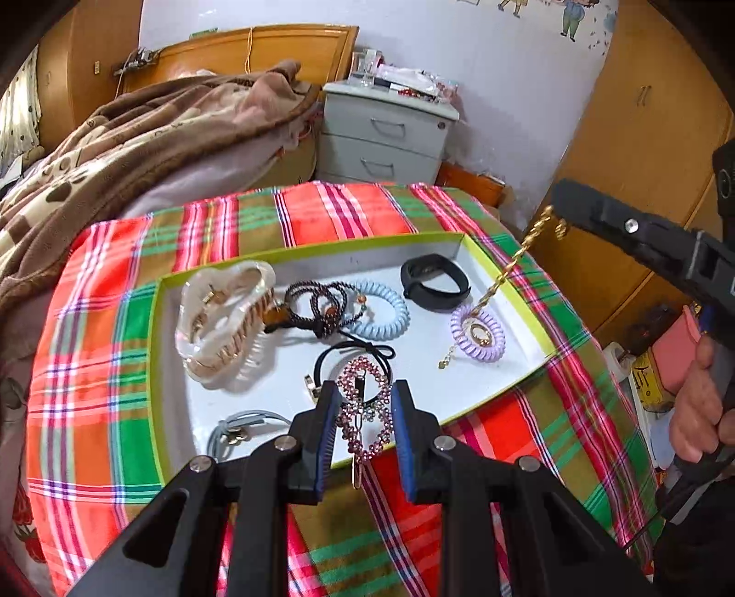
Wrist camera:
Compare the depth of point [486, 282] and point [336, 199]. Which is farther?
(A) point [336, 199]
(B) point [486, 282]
(A) point [336, 199]
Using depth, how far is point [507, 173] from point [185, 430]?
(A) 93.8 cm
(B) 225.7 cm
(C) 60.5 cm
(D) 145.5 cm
(D) 145.5 cm
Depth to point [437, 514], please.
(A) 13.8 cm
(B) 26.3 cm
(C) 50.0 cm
(A) 13.8 cm
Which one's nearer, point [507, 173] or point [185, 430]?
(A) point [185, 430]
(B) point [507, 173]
(A) point [185, 430]
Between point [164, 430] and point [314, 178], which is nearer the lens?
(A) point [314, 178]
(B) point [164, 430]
(B) point [164, 430]
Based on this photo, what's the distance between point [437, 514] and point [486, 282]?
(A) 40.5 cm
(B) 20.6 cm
(B) 20.6 cm
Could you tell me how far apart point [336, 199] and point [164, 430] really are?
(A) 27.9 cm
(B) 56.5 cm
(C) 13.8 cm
(A) 27.9 cm
